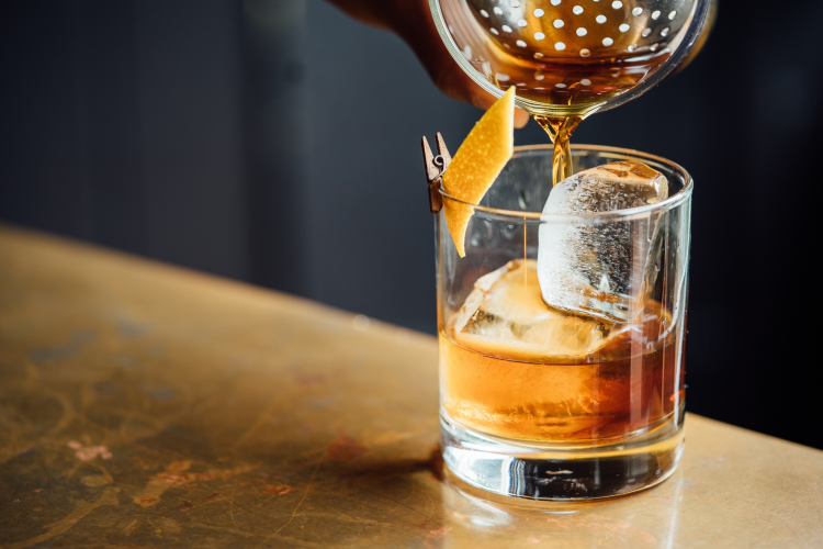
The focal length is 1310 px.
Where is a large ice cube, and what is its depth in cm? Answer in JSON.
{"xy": [521, 320], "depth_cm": 43.1}
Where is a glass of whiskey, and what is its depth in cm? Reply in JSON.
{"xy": [574, 349], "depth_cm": 42.2}
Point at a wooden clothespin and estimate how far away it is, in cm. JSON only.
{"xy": [436, 170], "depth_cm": 44.7}
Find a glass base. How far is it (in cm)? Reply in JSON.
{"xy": [561, 462], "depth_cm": 42.8}
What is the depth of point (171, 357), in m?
0.58
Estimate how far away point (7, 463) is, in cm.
47.9
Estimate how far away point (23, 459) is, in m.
0.48
